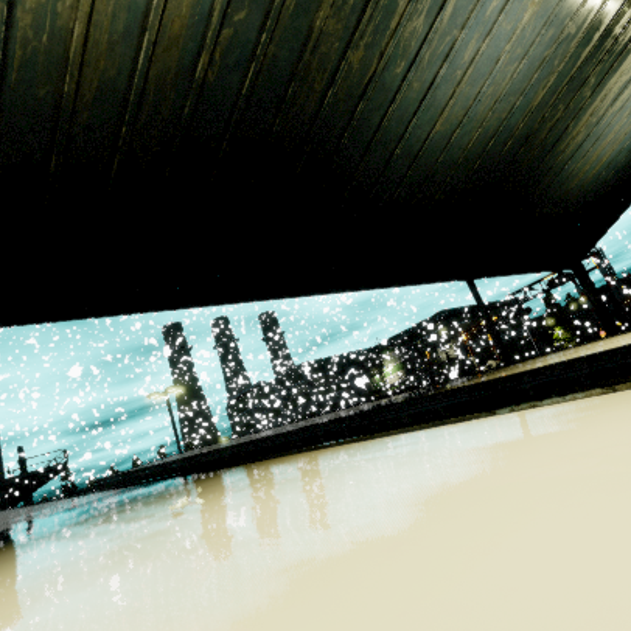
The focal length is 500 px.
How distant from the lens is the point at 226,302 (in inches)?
253

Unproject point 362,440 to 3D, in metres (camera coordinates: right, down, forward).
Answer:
(0.26, 0.65, 2.73)

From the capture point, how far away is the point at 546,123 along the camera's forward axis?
7594 mm

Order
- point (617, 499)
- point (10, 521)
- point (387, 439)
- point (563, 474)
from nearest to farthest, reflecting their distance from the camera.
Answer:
point (617, 499) < point (563, 474) < point (387, 439) < point (10, 521)

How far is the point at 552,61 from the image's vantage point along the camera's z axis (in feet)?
21.4

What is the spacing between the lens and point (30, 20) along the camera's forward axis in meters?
3.10

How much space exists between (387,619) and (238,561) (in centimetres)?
54

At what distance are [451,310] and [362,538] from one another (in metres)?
78.9

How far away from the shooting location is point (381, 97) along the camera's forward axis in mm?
5275

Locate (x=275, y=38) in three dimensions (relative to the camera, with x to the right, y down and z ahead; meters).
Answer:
(-0.34, -2.42, 4.10)

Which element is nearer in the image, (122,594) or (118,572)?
(122,594)

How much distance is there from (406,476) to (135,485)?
4.36 m

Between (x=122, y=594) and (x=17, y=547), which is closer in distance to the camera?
(x=122, y=594)

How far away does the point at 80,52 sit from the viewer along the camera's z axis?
134 inches

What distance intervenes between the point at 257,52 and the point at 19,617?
4.16 m

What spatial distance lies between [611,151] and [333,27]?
8015mm

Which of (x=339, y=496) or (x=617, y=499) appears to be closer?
(x=617, y=499)

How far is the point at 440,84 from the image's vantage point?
5.64 m

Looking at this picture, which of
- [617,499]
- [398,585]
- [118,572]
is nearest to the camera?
[398,585]

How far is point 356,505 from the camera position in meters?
1.26

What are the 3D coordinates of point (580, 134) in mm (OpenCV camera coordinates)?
(4693, -3225, 8489)

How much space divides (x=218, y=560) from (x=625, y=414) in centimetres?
110

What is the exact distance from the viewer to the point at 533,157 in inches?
321
